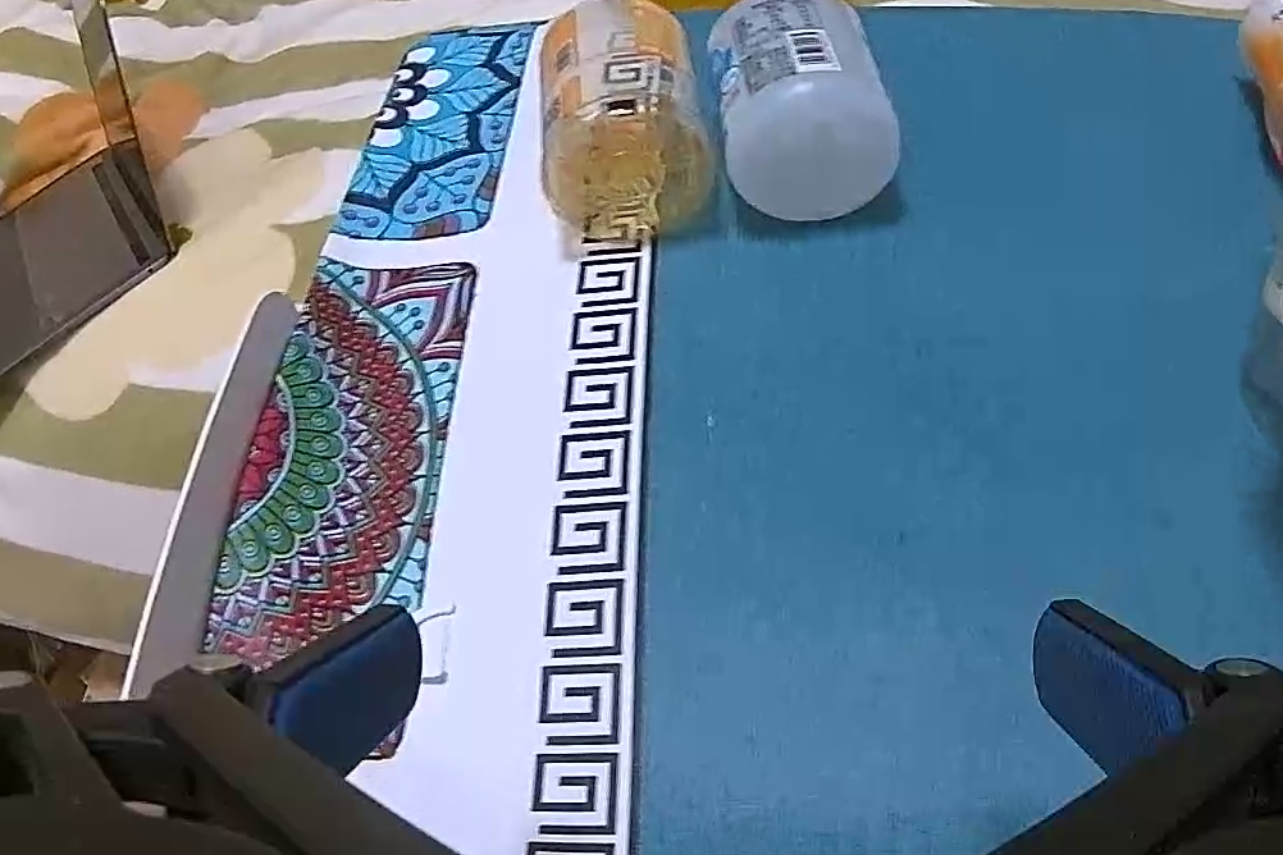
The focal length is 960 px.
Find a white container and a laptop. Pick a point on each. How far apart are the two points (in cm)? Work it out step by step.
White container: pixel (813, 145), depth ~ 30.2 cm
Laptop: pixel (53, 261), depth ~ 63.6 cm
Offset across the image ~ 57.9 cm
Depth offset = 63.6 - 30.2 = 33.4 cm
Distance = sqrt(offset across the image**2 + depth offset**2) = sqrt(57.9**2 + 33.4**2) = 66.8 cm
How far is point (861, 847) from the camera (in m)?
0.209
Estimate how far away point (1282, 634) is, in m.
0.229
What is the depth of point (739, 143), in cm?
30.1
